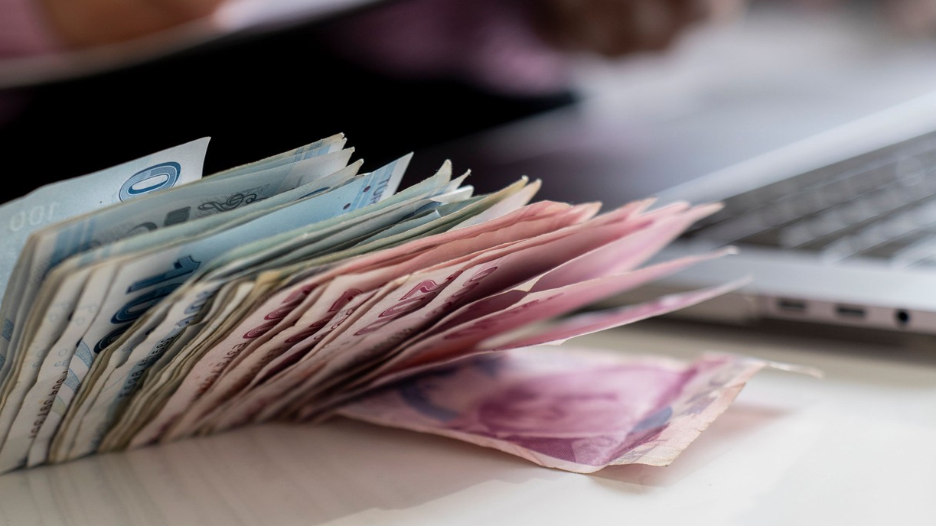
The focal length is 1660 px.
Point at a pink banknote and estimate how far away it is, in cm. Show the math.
Pixel: (565, 404)
Endpoints: (336, 413), (735, 395)
Size in pixels = √((735 − 336)² + (413 − 395)²) = 399 px
Physical size ≈ 9.7 cm
Distance = focal length × physical size ÷ size in pixels = 1660 × 9.7 ÷ 399 = 40.4 cm
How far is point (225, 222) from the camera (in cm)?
35.9
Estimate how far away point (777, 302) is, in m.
0.446
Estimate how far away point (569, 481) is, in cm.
37.3
